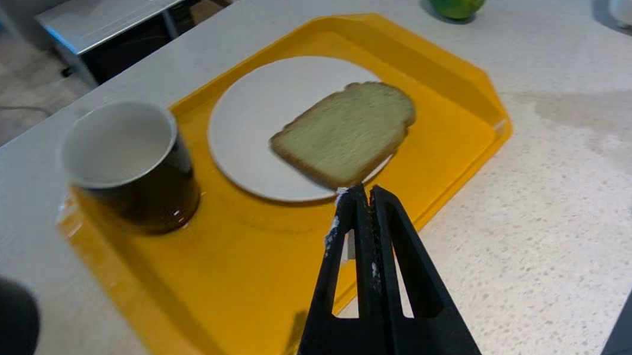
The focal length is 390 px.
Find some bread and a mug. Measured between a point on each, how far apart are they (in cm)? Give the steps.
Bread: at (346, 134), depth ~ 38.4 cm
Mug: at (126, 161), depth ~ 34.4 cm
Gap in the image plane ~ 20.2 cm
Depth gap = 38.4 - 34.4 = 4.0 cm
Straight-line distance = sqrt(gap in the image plane**2 + depth gap**2) = sqrt(20.2**2 + 4.0**2) = 20.6 cm
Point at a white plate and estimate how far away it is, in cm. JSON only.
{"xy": [274, 93], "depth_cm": 44.6}
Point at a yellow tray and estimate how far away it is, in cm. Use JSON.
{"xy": [208, 284], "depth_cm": 34.1}
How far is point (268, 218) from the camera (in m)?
0.375
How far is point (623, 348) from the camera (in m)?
0.820
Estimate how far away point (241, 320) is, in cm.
32.3
